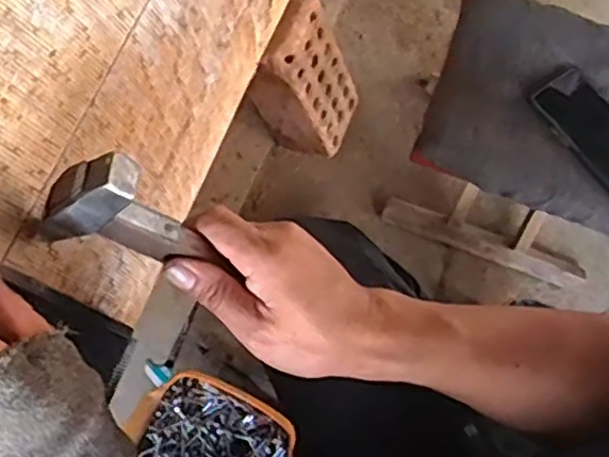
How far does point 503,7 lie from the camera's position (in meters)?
0.783

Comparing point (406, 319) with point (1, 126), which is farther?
point (406, 319)

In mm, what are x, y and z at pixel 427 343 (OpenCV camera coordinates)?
(73, 68, 413)

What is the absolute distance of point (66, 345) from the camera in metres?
0.331

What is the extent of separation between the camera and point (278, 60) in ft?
2.626

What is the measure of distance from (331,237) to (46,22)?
375 mm

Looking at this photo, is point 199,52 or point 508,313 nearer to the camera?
point 508,313

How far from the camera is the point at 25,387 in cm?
28.7

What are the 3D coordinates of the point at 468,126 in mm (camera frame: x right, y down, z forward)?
(178, -111, 742)

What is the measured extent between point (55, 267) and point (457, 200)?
706 millimetres

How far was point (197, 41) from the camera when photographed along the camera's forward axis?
1.578 feet

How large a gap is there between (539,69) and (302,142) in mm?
334

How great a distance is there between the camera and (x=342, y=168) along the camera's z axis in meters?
1.003

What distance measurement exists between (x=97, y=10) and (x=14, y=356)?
0.213 m

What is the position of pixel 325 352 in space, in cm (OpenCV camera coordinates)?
(1.2, 7.1, 40.0)

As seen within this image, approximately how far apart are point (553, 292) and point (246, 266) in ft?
2.307

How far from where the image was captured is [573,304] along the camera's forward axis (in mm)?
979

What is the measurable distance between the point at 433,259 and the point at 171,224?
649mm

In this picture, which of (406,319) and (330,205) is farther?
(330,205)

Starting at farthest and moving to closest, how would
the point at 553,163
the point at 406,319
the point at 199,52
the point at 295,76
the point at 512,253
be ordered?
the point at 512,253 → the point at 295,76 → the point at 553,163 → the point at 199,52 → the point at 406,319

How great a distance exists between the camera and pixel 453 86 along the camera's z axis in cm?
76.3

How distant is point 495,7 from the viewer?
0.784 meters

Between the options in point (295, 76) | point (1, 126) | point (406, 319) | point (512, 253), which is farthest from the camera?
point (512, 253)
